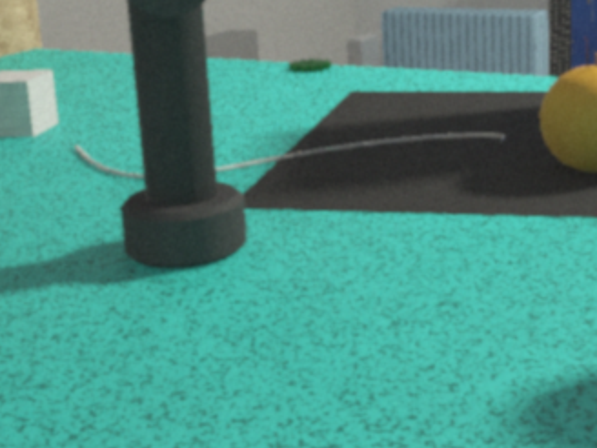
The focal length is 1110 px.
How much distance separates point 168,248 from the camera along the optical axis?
66.6 cm

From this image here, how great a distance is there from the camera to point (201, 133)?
66.7 cm

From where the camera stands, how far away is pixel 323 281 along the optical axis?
63.9cm

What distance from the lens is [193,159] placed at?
2.189 ft

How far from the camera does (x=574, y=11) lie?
98.0 centimetres

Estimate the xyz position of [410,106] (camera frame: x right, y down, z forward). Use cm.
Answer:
(10.6, -11.1, 104.6)

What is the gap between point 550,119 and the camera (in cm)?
78.6

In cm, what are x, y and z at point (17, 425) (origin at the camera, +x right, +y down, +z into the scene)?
(-12.2, 8.7, 50.2)

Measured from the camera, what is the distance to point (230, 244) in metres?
0.68

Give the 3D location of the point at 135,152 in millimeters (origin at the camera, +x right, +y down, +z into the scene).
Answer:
(-138, -61, 946)

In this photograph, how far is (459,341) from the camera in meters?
0.55

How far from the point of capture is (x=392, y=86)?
1141 mm
